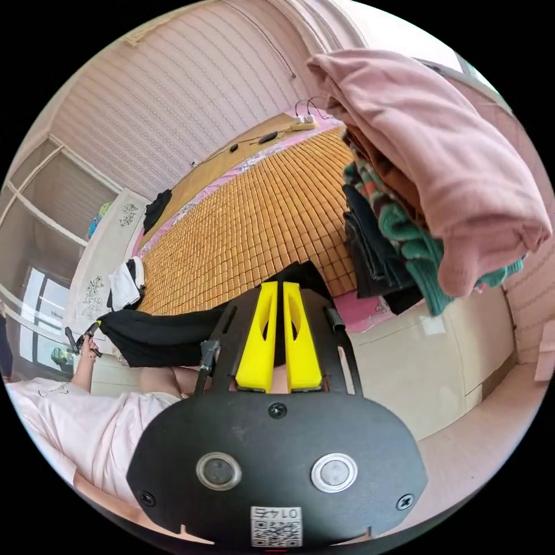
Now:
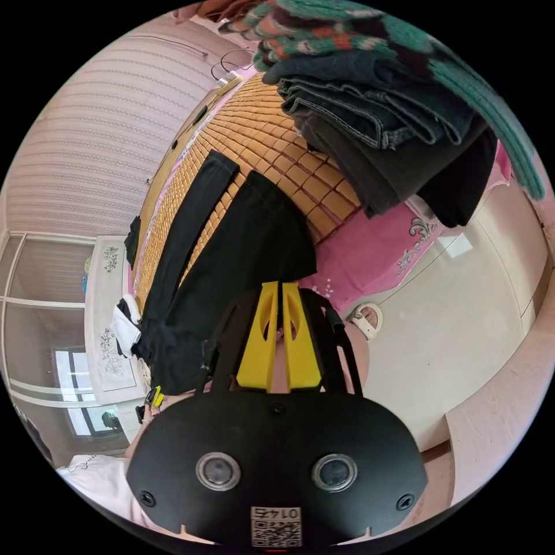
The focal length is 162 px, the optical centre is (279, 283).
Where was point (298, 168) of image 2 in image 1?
[334, 251]
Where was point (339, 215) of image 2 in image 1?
[345, 288]
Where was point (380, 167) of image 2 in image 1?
[369, 283]
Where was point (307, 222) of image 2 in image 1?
[327, 285]
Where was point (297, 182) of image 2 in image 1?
[331, 259]
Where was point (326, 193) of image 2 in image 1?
[344, 274]
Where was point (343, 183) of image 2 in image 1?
[353, 274]
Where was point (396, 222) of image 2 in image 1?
[370, 302]
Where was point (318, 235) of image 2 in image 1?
[332, 294]
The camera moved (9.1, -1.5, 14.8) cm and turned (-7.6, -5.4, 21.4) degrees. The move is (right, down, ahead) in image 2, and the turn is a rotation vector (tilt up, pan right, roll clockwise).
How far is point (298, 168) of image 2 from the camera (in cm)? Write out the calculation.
Match in image 1: (334, 251)
Lens distortion: too large to triangulate
Depth by eye ~ 18.5 cm
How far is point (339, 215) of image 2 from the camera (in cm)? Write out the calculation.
Match in image 1: (345, 288)
Lens distortion: too large to triangulate
Depth by eye ~ 15.5 cm
